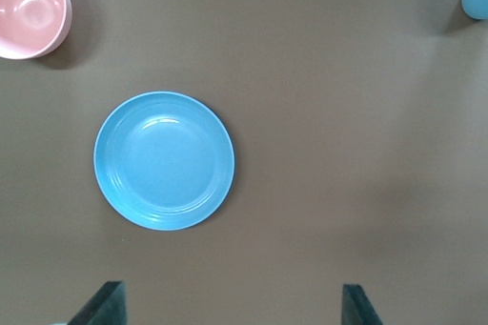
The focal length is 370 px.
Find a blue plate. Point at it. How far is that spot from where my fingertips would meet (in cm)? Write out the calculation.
Where the fingertips would meet: at (237, 293), depth ≈ 16.4 cm
Blue plate: at (162, 150), depth ≈ 53.4 cm
Ahead = object depth - fingertip depth = 53.4 - 16.4 = 37.0 cm
Right of the fingertips ≈ -13.3 cm
Down from the fingertips ≈ -7.2 cm
Straight-line distance = √(ahead² + right² + down²) = √(37.0² + (-13.3)² + (-7.2)²) = 40.0 cm
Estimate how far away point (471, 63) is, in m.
0.526
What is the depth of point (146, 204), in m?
0.543
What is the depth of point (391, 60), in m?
0.525
